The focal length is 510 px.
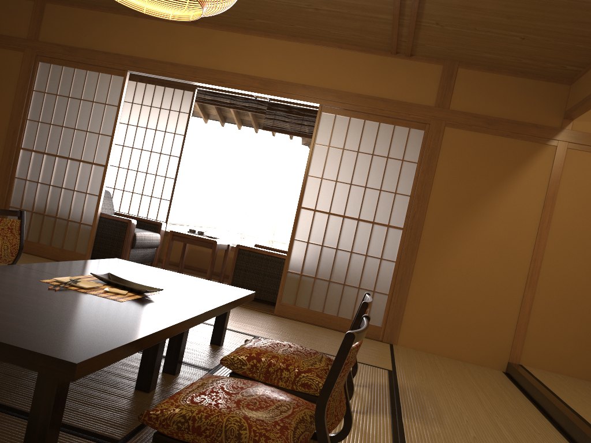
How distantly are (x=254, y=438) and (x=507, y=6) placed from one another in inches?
120

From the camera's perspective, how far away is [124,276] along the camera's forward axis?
2.84 meters

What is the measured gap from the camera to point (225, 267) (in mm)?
5799

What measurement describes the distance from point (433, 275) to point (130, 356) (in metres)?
2.72

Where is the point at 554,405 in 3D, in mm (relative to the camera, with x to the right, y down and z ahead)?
(1595, 1069, 3152)

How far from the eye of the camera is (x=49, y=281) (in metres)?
2.29

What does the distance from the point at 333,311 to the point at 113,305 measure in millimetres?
5789

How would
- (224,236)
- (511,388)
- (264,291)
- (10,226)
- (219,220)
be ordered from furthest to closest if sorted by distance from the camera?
(219,220), (224,236), (264,291), (511,388), (10,226)

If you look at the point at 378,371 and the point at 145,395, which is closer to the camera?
the point at 145,395

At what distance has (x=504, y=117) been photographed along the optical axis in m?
4.34

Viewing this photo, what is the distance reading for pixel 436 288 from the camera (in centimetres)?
440

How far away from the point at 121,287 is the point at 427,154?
293cm

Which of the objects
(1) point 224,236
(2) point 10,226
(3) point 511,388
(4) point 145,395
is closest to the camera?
(4) point 145,395

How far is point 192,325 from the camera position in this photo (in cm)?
223

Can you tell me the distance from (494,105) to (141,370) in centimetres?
360

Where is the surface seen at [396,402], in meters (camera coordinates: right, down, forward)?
(0.56, 0.94, 2.81)

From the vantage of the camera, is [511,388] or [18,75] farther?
[18,75]

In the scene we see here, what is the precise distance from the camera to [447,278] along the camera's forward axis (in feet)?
14.4

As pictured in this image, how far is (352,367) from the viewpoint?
116 inches

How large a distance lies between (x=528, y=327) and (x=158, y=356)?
10.8ft

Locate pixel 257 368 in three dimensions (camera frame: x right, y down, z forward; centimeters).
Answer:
(-19, 68, 255)

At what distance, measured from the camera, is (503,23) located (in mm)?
3536

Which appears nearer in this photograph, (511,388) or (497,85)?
(511,388)
